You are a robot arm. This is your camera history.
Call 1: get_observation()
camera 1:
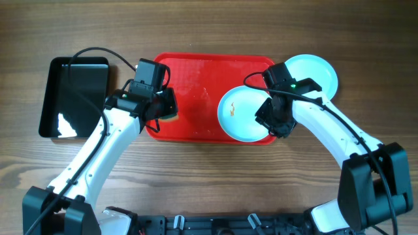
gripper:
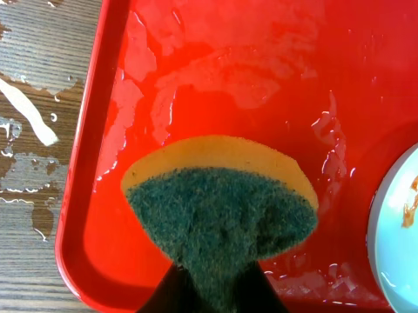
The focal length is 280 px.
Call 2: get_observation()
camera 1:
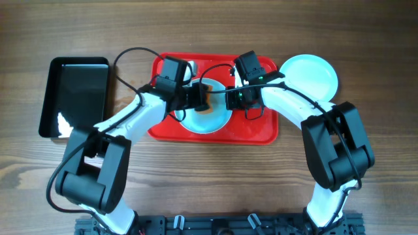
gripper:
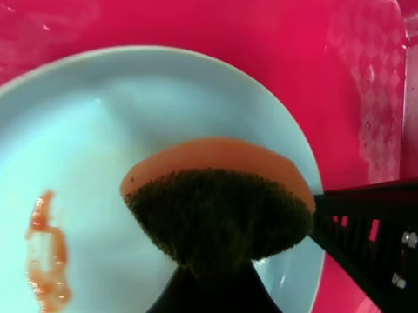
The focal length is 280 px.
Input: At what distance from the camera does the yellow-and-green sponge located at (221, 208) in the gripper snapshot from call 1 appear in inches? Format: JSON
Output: {"answer_in": 3}
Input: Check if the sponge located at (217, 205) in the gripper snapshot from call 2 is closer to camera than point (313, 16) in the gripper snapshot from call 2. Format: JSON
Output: {"answer": true}
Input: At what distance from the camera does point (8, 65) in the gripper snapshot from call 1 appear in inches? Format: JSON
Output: {"answer_in": 7}
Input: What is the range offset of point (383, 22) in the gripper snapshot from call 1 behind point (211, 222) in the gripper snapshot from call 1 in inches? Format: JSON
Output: {"answer_in": 6}
